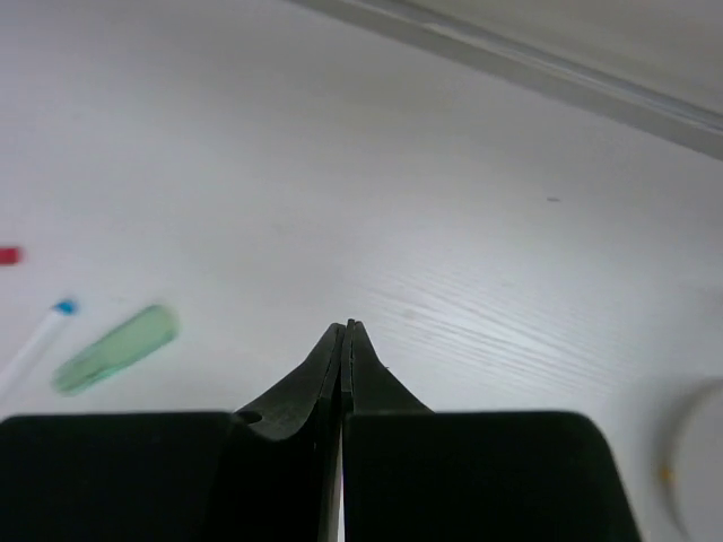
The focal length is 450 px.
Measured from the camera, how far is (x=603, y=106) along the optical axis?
36.7 centimetres

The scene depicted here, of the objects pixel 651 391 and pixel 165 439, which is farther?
pixel 651 391

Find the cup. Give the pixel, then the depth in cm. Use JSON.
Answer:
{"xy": [695, 464], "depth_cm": 31.1}

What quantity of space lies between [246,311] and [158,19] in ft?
0.82

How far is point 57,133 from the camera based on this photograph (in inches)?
13.12

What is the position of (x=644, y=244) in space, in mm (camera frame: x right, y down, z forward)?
(217, -23, 342)

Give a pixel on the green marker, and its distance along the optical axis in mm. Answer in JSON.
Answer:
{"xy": [115, 348], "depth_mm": 292}

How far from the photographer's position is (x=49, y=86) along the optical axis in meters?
0.34

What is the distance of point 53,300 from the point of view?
30.8 cm

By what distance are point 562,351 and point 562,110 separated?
0.642ft

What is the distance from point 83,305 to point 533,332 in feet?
1.05

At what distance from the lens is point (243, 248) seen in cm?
32.4

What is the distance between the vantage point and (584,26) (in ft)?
1.14

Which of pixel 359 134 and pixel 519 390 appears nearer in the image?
pixel 519 390

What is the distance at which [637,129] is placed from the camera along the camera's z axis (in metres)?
0.36

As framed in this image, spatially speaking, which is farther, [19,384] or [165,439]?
[19,384]

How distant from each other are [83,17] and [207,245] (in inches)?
8.62

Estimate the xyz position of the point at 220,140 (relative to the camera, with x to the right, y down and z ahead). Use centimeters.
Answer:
(-10.9, -10.2, 33.9)

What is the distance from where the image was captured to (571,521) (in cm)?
2.9
